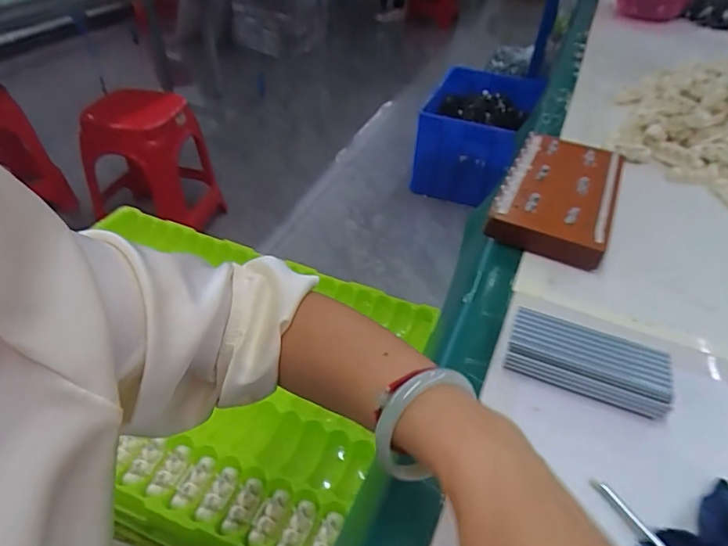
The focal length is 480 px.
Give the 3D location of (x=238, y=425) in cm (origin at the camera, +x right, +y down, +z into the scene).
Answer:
(-14.6, 17.8, 56.0)

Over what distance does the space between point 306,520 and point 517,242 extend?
358mm

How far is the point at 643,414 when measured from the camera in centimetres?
35.1

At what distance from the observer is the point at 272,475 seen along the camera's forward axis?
518mm

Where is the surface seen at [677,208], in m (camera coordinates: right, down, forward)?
(0.366, -0.075, 0.564)

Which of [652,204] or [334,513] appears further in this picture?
[652,204]

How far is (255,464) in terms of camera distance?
1.730 ft

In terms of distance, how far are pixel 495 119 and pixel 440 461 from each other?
7.594 feet

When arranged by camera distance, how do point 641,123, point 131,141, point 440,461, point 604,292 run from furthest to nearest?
1. point 131,141
2. point 641,123
3. point 604,292
4. point 440,461

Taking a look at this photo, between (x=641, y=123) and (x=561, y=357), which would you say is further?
(x=641, y=123)

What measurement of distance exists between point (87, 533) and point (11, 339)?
106mm

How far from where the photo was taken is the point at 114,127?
149.7 centimetres

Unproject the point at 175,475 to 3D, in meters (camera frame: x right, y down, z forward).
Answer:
(-0.205, 0.221, 0.525)

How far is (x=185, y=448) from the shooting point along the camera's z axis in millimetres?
544

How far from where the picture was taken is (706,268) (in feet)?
1.622

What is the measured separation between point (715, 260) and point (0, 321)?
0.598 meters

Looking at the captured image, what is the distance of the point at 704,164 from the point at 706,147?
0.038 meters

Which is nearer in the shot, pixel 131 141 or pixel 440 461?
pixel 440 461

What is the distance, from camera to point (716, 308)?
455 mm

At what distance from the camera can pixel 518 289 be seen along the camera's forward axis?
1.486 ft

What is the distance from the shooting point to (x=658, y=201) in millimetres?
569

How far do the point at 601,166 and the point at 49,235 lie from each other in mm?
570

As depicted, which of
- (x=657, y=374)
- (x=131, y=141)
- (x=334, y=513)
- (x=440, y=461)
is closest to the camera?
(x=440, y=461)
